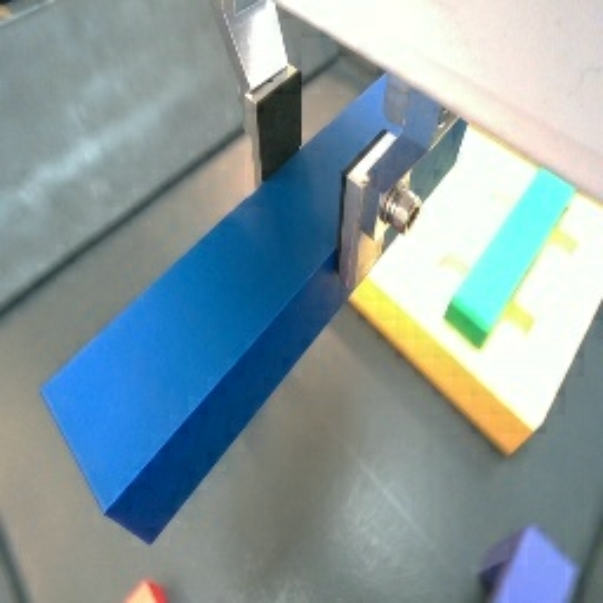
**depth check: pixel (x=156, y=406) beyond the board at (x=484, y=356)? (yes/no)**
No

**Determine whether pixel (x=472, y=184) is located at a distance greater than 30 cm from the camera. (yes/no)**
Yes

